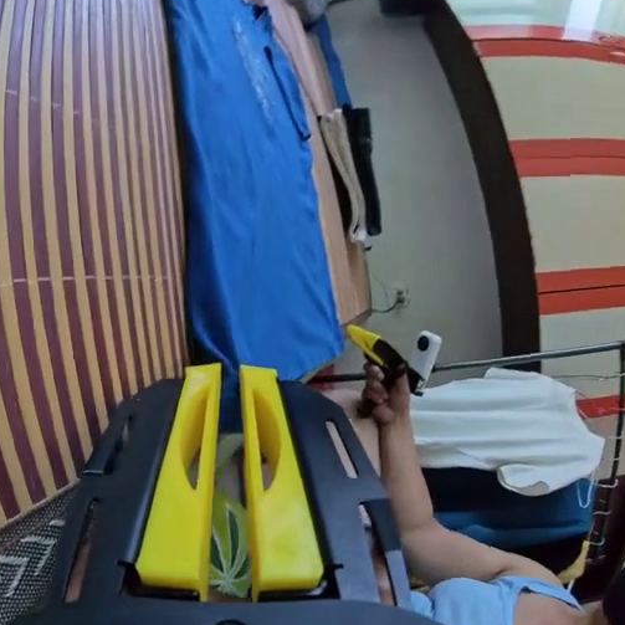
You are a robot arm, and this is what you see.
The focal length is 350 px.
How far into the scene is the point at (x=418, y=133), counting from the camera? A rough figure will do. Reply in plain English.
Depth: 2596 mm.
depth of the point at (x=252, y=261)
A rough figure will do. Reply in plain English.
It's roughly 501 mm from the lens.
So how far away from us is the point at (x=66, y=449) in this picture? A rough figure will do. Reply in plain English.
That's 151 mm.
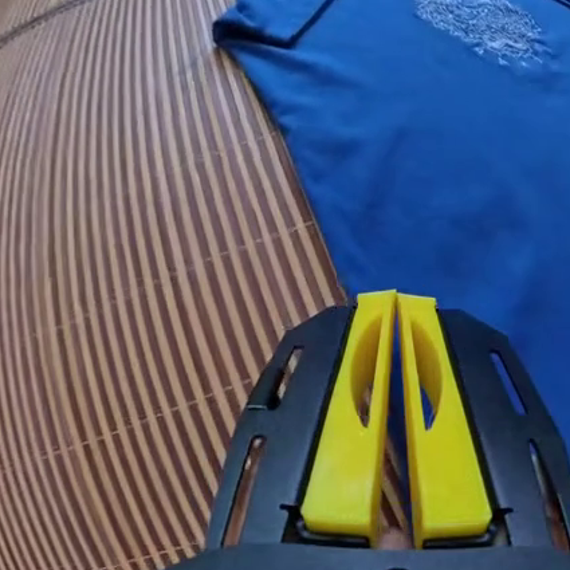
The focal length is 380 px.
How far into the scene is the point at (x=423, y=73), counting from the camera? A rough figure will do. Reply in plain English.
Depth: 419 mm.
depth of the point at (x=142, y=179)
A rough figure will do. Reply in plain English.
It's roughly 409 mm from the lens.
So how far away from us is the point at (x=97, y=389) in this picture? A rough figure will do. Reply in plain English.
That's 344 mm.
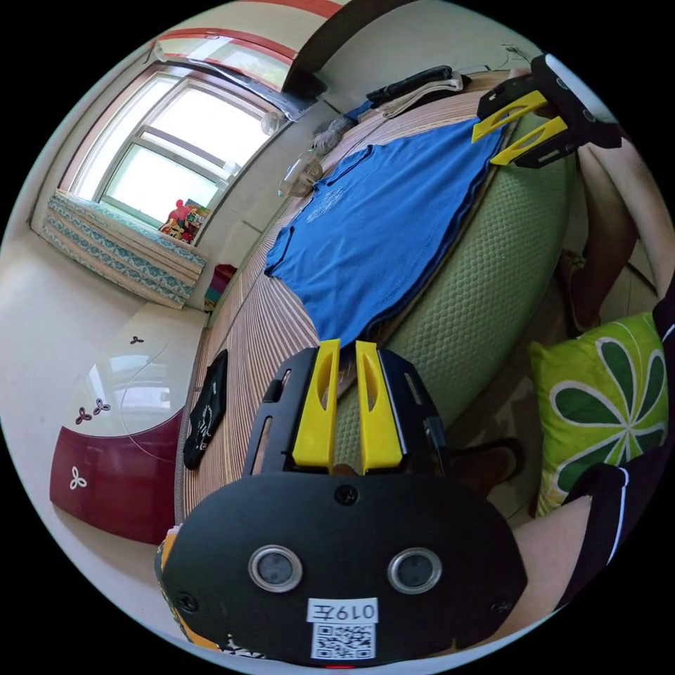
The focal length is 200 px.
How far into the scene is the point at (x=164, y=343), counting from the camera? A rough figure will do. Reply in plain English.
Depth: 1597 mm.
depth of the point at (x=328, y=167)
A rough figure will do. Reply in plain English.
It's roughly 1187 mm from the lens.
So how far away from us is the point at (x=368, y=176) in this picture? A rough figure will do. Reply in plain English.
That's 555 mm.
